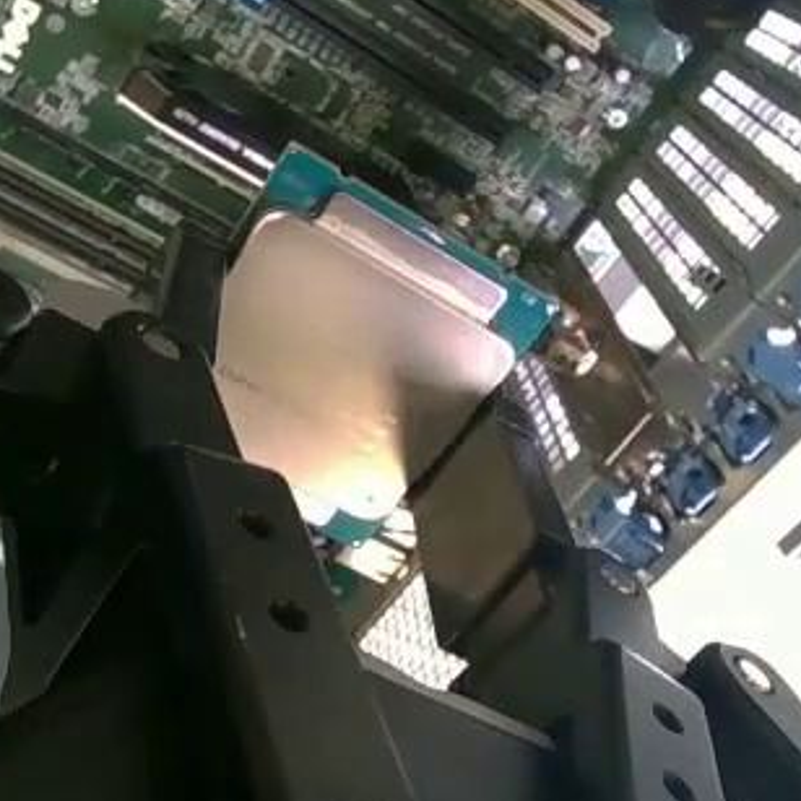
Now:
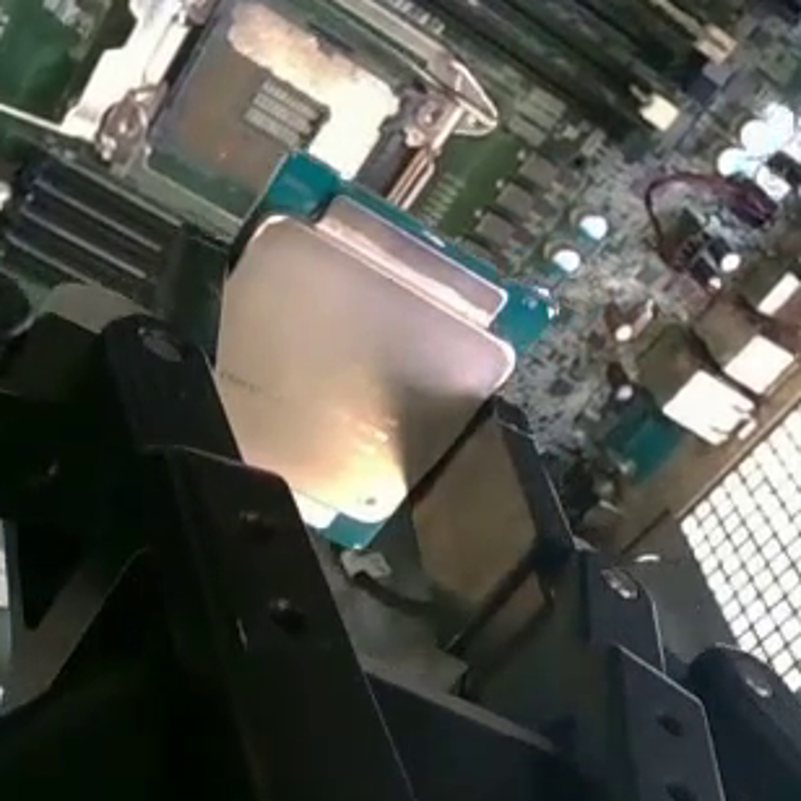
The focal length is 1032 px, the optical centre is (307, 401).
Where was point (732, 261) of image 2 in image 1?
hidden
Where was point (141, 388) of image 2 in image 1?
on the gripper
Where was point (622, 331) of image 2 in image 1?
hidden
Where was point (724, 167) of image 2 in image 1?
hidden
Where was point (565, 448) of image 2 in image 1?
hidden
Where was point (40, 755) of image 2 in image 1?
on the gripper
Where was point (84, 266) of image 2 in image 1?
out of view
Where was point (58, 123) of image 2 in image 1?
out of view
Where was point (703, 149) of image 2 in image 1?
hidden
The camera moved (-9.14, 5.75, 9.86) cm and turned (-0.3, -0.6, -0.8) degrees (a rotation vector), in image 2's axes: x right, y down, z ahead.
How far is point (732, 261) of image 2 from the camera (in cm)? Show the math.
In image 1: hidden, so can't triangulate
Depth: about 29.9 cm
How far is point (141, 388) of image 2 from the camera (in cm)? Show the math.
In image 1: it moves with the camera, so can't triangulate
Depth: about 10.2 cm
